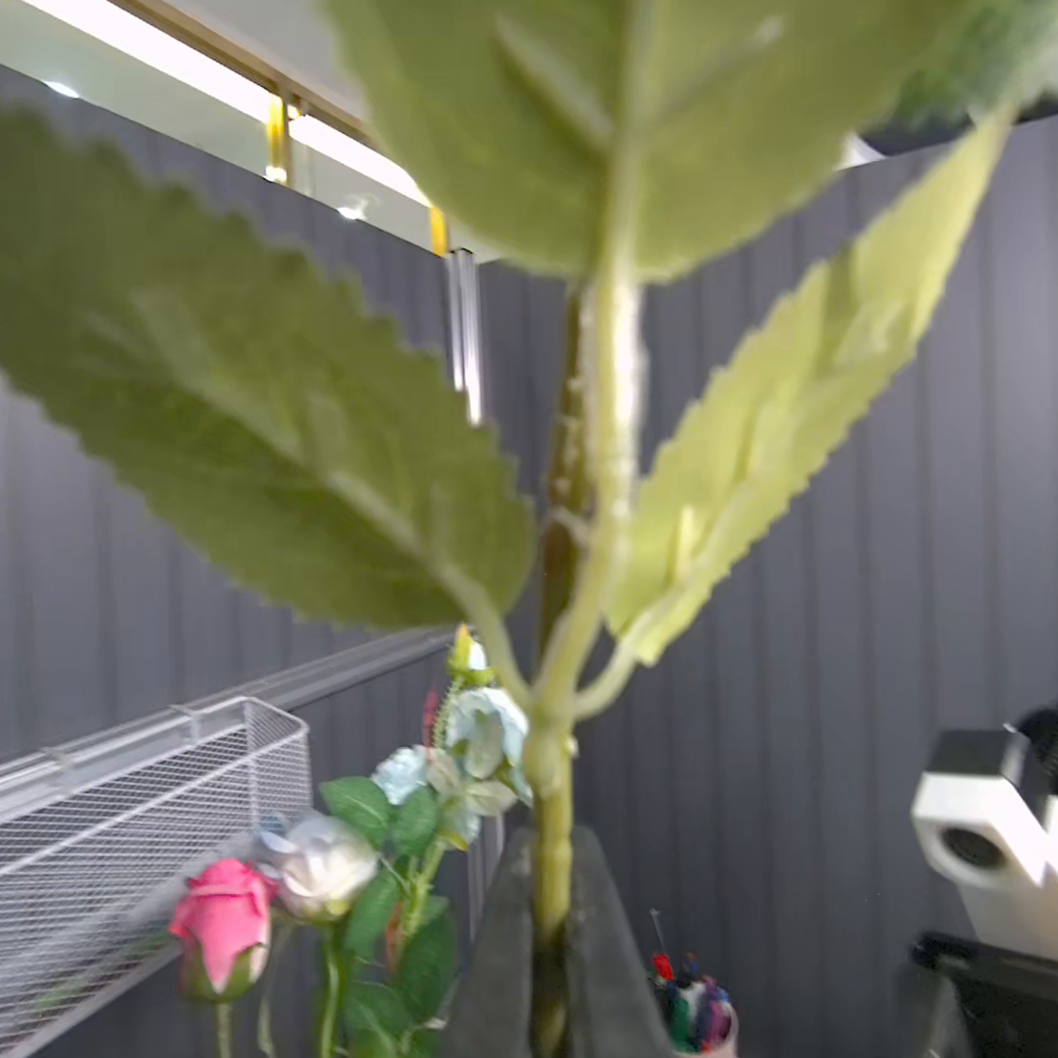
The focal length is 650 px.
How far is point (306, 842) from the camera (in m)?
0.363
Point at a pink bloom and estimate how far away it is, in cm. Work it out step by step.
Pixel: (221, 917)
Opposite edges: (172, 922), (269, 934)
Apparent size = √((269 - 172)² + (934 - 922)²) = 98 px
Physical size ≈ 4.9 cm
Depth = focal length · physical size / apparent size = 650 · 4.9 / 98 = 32.5 cm
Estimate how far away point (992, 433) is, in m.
0.633
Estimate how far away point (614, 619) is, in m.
0.084
